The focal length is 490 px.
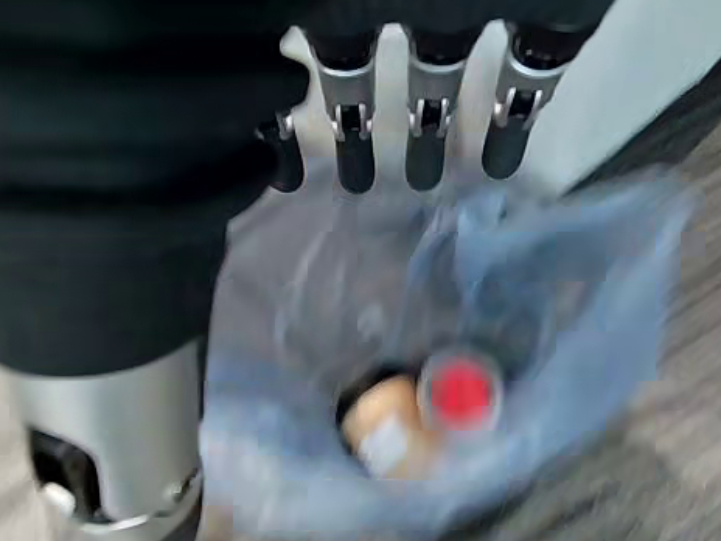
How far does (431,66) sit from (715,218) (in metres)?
0.509

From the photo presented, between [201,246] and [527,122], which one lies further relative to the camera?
[527,122]

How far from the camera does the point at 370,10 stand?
65mm

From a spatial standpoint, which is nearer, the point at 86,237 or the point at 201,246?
the point at 86,237

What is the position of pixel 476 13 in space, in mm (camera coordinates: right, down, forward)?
(16, -36, 69)

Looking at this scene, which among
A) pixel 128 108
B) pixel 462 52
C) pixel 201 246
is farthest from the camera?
pixel 462 52

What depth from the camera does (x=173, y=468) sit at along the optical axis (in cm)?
12.0

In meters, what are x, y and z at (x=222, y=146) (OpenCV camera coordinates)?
(-0.018, -0.016, 0.062)

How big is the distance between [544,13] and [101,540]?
0.494 feet

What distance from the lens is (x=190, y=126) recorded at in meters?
0.056

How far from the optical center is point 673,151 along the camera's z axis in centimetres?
57.8

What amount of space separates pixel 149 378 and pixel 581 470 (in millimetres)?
414

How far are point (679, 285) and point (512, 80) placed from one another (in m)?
0.468

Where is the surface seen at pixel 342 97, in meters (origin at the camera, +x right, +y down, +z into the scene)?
(-0.006, -0.053, 0.150)

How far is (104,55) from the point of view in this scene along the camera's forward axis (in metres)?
0.050

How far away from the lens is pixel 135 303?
0.245ft

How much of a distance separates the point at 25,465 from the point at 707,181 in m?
0.781

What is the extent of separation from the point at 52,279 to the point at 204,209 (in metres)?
0.022

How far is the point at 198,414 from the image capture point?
0.402ft

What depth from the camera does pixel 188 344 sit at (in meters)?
0.101

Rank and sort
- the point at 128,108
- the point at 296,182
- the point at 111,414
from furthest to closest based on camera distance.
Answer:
the point at 296,182 > the point at 111,414 > the point at 128,108

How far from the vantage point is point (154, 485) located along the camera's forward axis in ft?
0.391

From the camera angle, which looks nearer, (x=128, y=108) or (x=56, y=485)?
(x=128, y=108)
